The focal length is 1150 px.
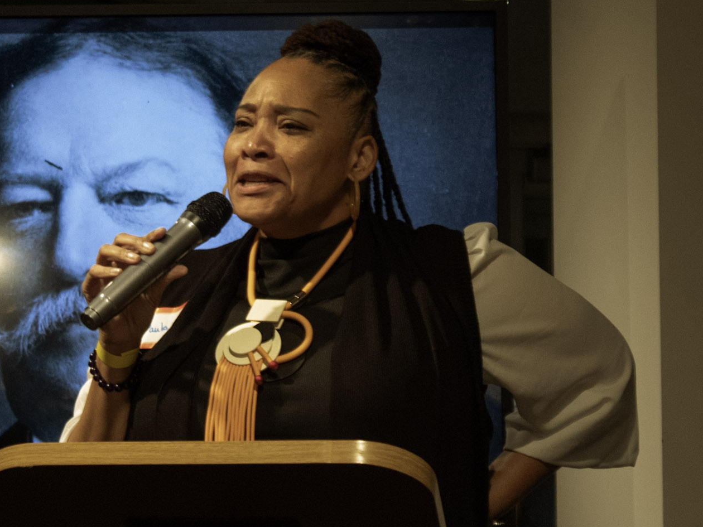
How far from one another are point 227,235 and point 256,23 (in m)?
0.47

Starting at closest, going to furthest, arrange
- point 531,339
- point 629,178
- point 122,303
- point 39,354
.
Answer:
point 122,303 < point 531,339 < point 629,178 < point 39,354

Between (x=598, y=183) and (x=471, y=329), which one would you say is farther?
(x=598, y=183)

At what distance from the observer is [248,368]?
147 centimetres

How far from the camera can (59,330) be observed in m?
2.46

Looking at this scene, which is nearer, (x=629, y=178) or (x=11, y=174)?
(x=629, y=178)

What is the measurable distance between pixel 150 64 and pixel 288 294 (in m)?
1.07

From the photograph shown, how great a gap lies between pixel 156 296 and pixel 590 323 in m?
0.60

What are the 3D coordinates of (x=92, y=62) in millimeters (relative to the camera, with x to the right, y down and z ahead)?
(-573, -444, 2497)

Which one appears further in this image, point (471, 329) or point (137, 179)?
point (137, 179)

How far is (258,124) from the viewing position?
62.0 inches

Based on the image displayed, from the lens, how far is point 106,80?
2.50m

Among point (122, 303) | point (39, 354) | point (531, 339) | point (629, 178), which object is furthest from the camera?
point (39, 354)

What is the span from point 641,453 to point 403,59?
3.25 feet

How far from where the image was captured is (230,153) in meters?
1.56

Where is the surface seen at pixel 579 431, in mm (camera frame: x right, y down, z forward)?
(311, 229, 1594)

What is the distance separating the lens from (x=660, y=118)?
75.2 inches

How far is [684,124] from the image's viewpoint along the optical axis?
6.28ft

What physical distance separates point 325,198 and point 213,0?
10.6 ft

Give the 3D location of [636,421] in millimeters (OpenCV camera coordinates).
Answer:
(396, 220, 1633)

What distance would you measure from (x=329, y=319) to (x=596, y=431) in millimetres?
396

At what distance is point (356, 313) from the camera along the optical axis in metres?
1.54

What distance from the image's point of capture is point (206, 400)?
1502 millimetres
